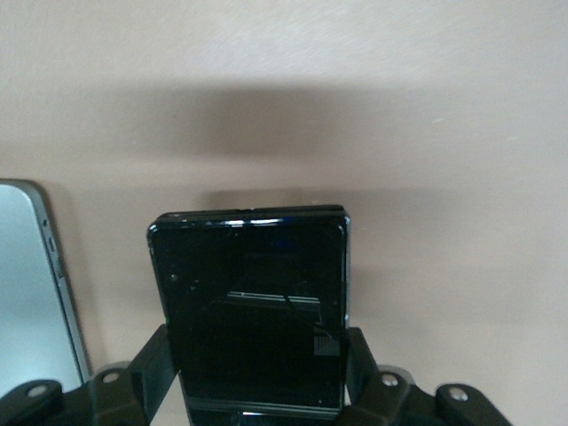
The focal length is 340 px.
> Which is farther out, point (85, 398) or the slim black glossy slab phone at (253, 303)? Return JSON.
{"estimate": "slim black glossy slab phone at (253, 303)"}
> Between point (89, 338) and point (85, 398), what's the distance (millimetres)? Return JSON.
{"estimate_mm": 122}
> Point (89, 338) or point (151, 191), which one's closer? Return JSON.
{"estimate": "point (151, 191)"}
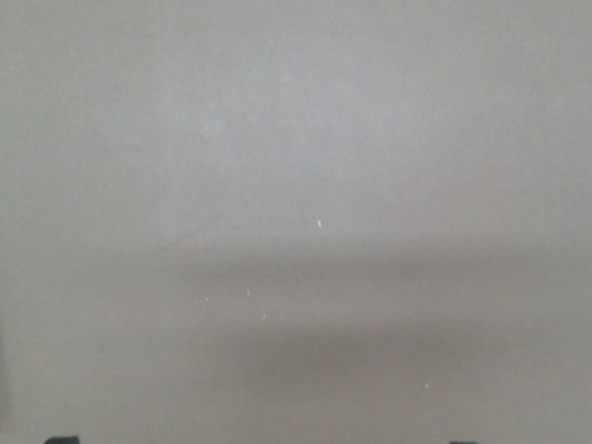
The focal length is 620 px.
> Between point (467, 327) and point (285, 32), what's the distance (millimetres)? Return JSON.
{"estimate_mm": 312}
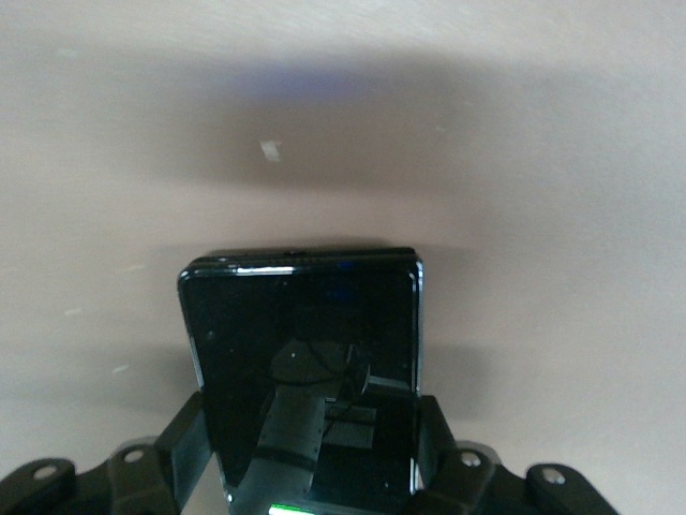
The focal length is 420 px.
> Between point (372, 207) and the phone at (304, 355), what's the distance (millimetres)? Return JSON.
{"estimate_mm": 49}
